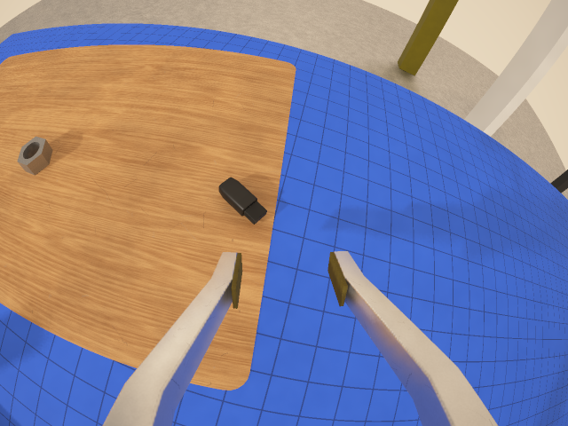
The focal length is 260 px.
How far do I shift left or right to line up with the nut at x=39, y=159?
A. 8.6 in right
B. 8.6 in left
B. 8.6 in left
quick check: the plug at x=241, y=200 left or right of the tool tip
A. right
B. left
B. left
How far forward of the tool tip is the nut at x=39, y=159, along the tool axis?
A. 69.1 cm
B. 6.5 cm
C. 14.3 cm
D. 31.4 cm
B. 6.5 cm
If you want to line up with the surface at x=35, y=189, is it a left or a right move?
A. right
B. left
B. left
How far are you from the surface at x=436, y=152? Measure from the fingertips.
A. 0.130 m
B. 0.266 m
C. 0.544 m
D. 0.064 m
B. 0.266 m
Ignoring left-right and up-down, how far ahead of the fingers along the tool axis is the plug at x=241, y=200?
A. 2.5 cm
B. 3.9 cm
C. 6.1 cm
C. 6.1 cm
